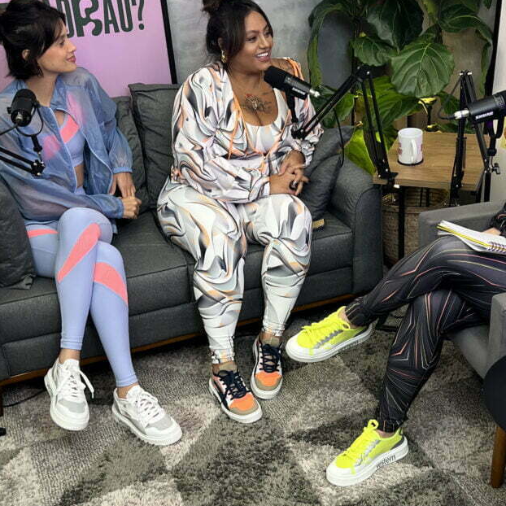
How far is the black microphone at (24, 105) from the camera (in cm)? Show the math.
Edge pixels: (31, 90), (14, 126)
True size across the line of sight: about 9.8 cm
Apparent size = sqrt((31 - 14)^2 + (126 - 90)^2) = 40 px
Focal length: about 700 px
Depth = focal length * true size / apparent size = 700 * 9.8 / 40 = 171.5 cm
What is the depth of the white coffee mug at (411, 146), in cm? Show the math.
Edge pixels: (410, 127), (410, 165)
True size across the line of sight: about 13.8 cm
Apparent size = 165 - 127 = 38 px
Depth = focal length * true size / apparent size = 700 * 13.8 / 38 = 254.2 cm
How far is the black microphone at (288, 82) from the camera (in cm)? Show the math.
Edge pixels: (264, 71), (318, 97)
True size across the line of sight: about 17.7 cm
Apparent size = sqrt((318 - 264)^2 + (97 - 71)^2) = 60 px
Depth = focal length * true size / apparent size = 700 * 17.7 / 60 = 206.5 cm
